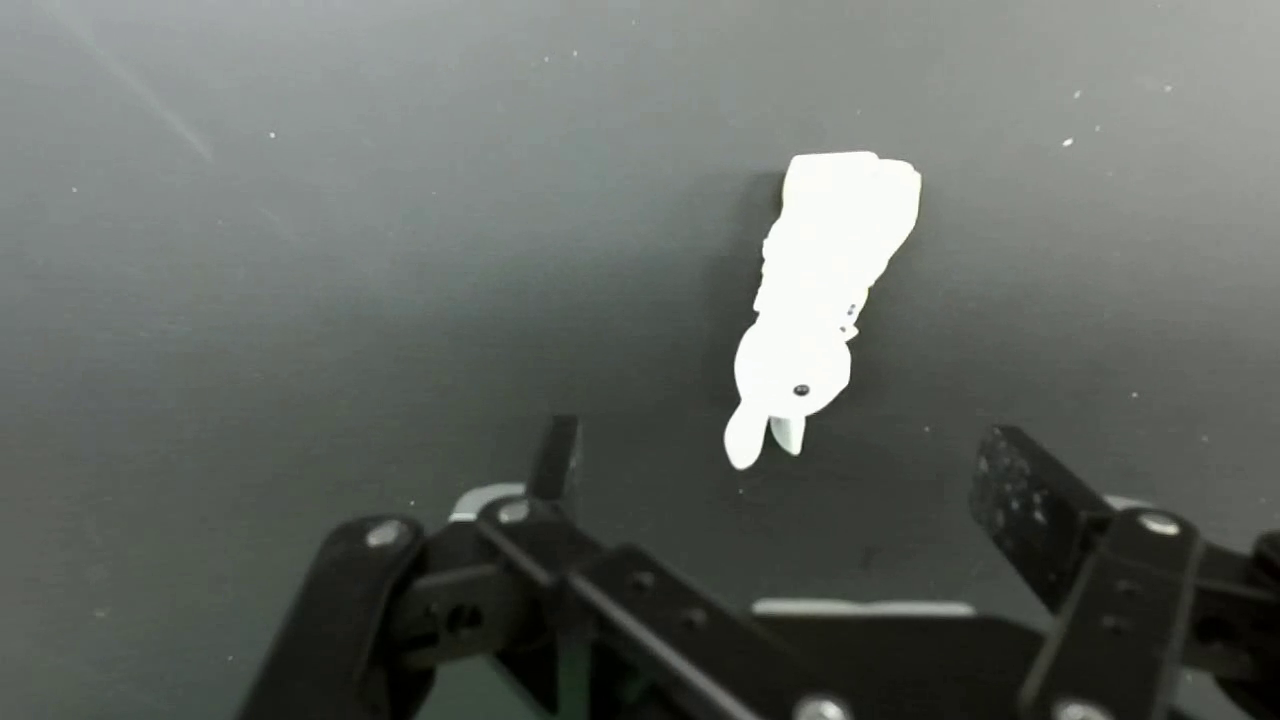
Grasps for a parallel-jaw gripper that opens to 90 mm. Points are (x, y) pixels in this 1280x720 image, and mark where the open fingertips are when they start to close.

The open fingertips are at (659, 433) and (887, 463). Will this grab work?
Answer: No

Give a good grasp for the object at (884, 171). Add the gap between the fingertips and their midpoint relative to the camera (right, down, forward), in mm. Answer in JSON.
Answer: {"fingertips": [[715, 302], [884, 341]], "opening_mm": 56, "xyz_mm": [50, -13, 234]}

